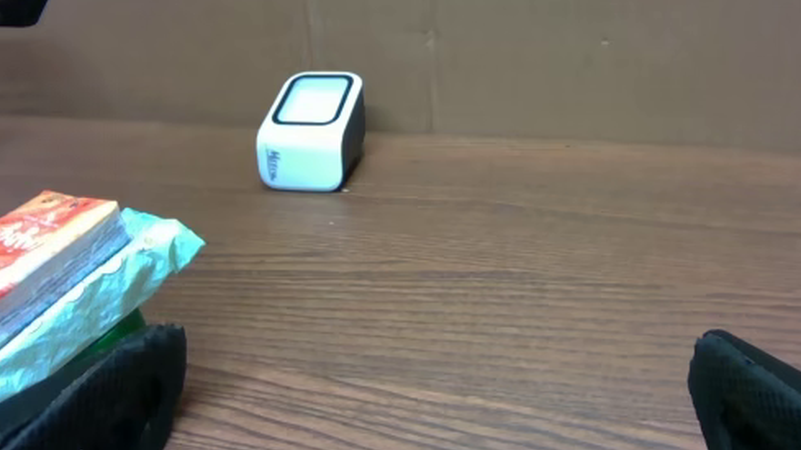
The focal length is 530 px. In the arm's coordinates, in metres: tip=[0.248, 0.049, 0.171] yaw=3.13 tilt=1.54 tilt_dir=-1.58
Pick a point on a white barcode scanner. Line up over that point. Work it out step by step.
White barcode scanner: pixel (310, 135)
Going straight down, the gripper lands: below the picture
Error right in the picture: about -0.133 m
Error up in the picture: about 0.397 m
Picture right, in the arm's axes = (cos(yaw), sin(yaw)) = (cos(3.13), sin(3.13)) = (-1.000, 0.012)
Picture up, in the arm's axes = (-sin(yaw), cos(yaw)) = (-0.012, -1.000)
Move = error right * picture right + error up * picture up = -0.133 * (-1.000, 0.012) + 0.397 * (-0.012, -1.000) = (0.128, -0.399) m
Target = tip + move = (0.248, 0.049) + (0.128, -0.399) = (0.376, -0.350) m
Length of the move = sqrt(0.128^2 + (-0.399)^2) = 0.419 m
Lined up before moving (within 0.02 m)? 0.419 >= 0.02, so no
